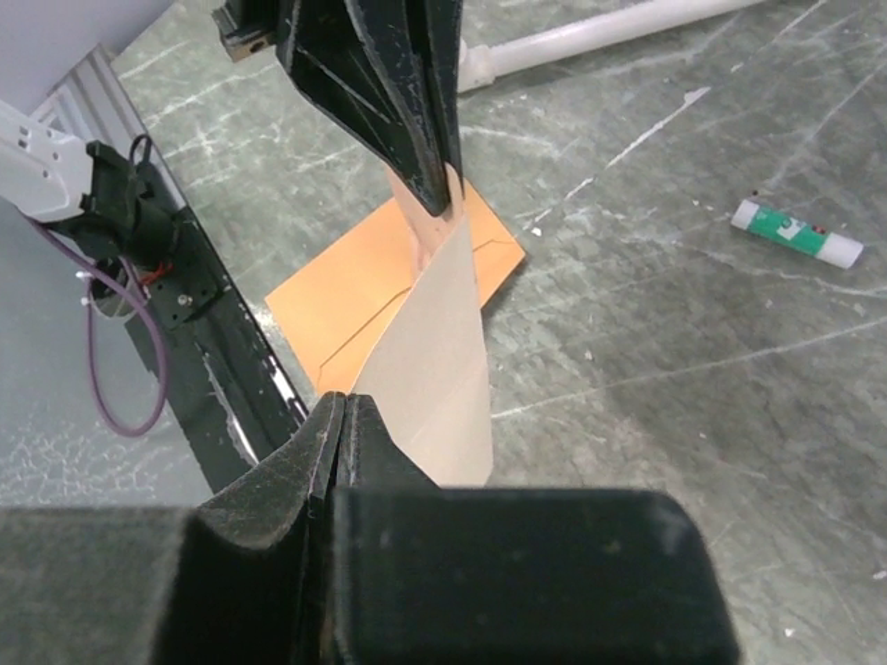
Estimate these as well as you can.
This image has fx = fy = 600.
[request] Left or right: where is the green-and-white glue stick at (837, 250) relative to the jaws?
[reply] It's right for the green-and-white glue stick at (837, 250).
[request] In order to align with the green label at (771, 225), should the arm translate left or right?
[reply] Going by the photo, right.
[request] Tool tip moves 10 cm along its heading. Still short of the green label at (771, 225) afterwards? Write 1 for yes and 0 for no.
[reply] 1
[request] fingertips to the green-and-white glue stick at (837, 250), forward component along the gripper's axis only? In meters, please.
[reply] Around 0.227 m forward.
